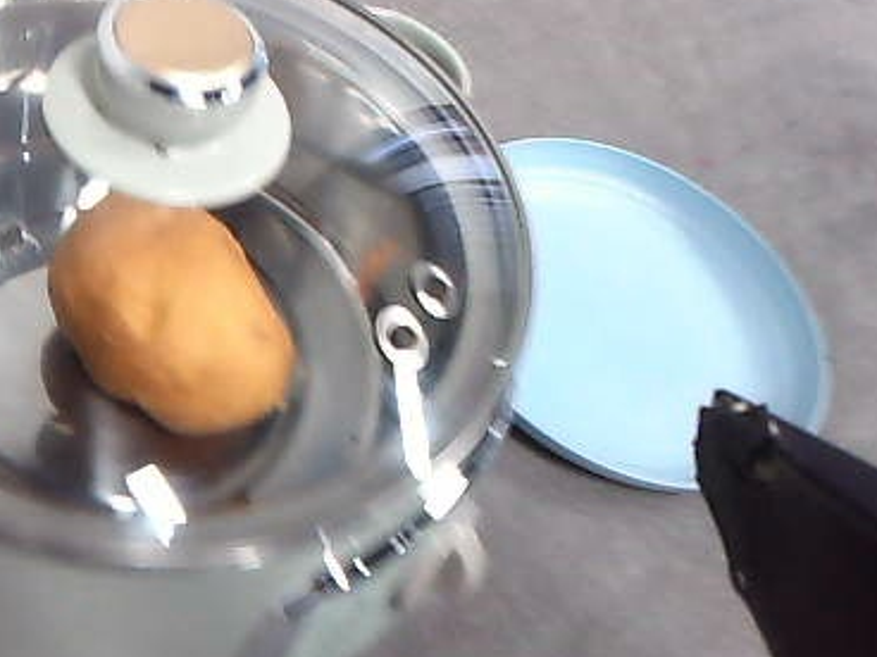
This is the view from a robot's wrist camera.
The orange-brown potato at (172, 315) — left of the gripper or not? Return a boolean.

True

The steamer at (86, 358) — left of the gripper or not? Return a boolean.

True

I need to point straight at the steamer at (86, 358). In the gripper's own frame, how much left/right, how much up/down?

The sideways and vertical offset from the gripper's axis to the steamer at (86, 358) is 0.087 m left and 0.105 m down.

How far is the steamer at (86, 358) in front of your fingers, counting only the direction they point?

Around 0.215 m forward.

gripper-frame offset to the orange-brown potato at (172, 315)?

Move the gripper 0.054 m left, 0.081 m down and 0.200 m forward.

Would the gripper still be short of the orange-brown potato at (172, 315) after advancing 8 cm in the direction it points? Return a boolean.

True

